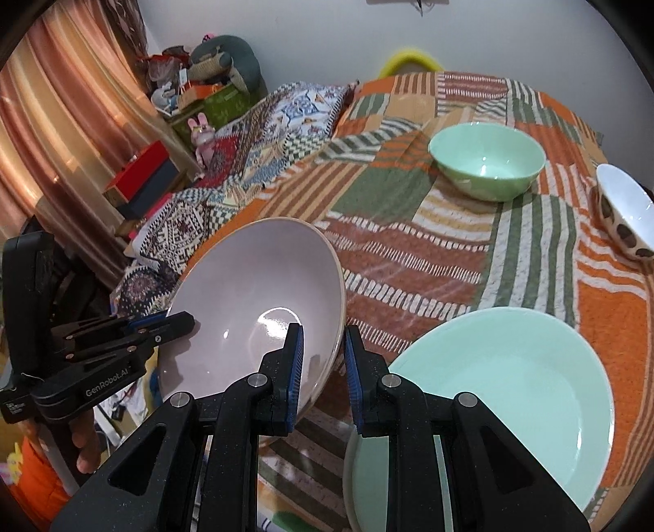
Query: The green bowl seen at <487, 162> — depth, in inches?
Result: The depth is 9.9in.
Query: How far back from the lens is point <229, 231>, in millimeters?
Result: I'd estimate 372mm.
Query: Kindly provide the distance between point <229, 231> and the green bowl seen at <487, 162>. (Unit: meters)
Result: That's roughly 0.383m.
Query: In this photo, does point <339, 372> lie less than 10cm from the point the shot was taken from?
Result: No.
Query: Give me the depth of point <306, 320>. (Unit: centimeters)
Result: Around 16.4cm.
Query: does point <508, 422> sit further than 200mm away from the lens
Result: No.
